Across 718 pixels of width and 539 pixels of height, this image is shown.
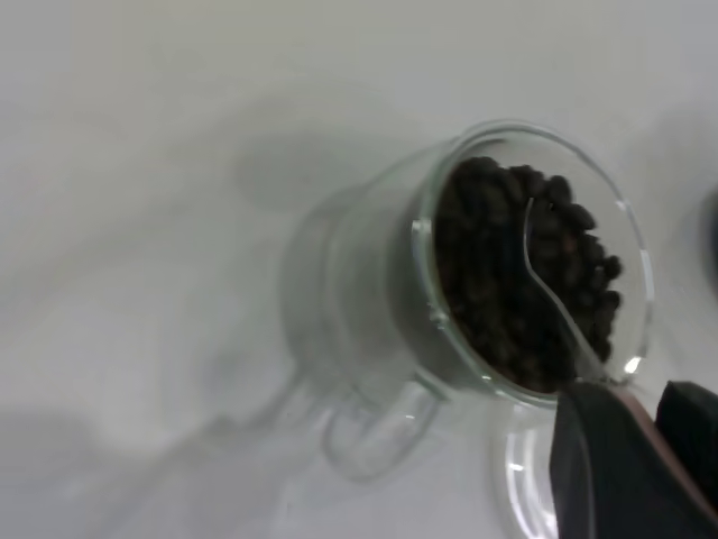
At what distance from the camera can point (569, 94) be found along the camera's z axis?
13.72 inches

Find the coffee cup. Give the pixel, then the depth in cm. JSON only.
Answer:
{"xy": [359, 292], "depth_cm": 26.6}

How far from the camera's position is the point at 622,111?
1.191 feet

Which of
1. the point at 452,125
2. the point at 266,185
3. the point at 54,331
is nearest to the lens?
the point at 54,331

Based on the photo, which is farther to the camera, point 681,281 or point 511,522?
point 681,281

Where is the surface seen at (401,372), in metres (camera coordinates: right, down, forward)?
(0.013, 0.037, 0.267)

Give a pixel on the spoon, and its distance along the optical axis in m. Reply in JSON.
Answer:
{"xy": [550, 292], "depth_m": 0.219}

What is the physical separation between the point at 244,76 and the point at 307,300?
0.297 ft

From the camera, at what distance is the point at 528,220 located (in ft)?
0.730

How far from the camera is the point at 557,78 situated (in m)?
0.347

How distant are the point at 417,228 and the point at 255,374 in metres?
0.088

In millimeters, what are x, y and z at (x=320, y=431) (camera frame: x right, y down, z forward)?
(-17, 55, 247)

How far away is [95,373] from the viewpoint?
21.8 centimetres

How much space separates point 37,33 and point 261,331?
5.00 inches

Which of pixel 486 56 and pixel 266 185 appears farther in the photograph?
pixel 486 56

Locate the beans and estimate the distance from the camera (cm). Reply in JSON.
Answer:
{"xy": [494, 258], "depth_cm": 21.4}

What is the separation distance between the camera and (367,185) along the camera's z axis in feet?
0.922

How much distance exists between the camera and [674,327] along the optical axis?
342 millimetres

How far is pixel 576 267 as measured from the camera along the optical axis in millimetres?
227

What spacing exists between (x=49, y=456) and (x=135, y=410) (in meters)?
0.027
